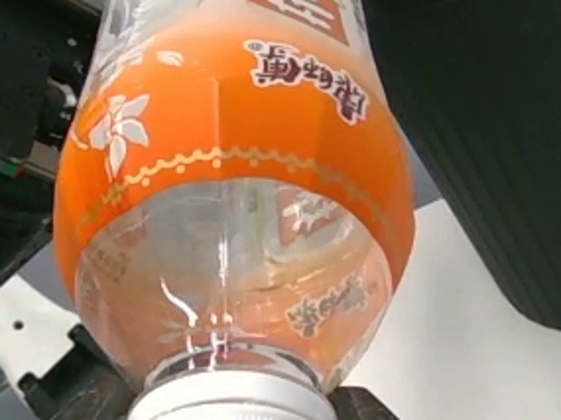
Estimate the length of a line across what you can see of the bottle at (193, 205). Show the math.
Physical span ≈ 5.9 cm
Edge pixels: (58, 205), (410, 205)
Span in the image = 410 − 58 = 352 px
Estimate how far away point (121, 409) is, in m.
0.126
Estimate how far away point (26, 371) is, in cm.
55.0
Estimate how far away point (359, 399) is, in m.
0.130
